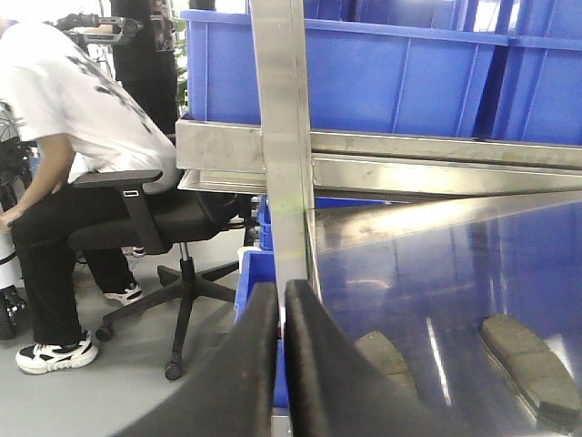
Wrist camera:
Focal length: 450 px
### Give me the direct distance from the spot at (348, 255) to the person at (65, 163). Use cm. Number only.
119.0

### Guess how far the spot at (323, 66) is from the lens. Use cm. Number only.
65.8

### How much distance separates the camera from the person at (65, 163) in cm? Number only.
141.8

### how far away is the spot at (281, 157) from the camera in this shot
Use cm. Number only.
62.1

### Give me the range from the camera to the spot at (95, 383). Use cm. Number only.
153.2

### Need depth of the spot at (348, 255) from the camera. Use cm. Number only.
50.8

